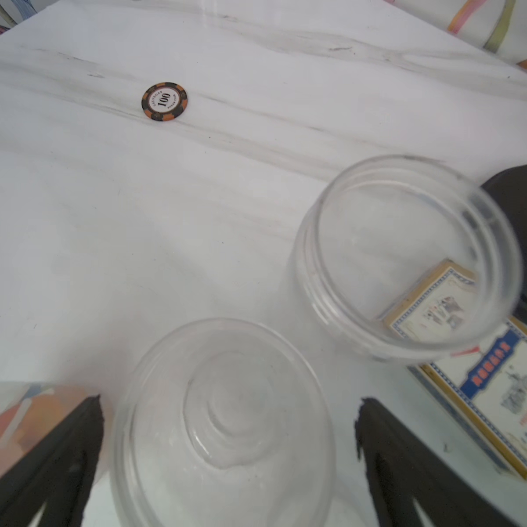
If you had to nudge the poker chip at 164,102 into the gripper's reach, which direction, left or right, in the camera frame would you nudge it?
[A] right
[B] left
[A] right
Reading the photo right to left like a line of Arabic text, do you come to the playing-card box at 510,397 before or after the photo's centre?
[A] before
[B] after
[A] before
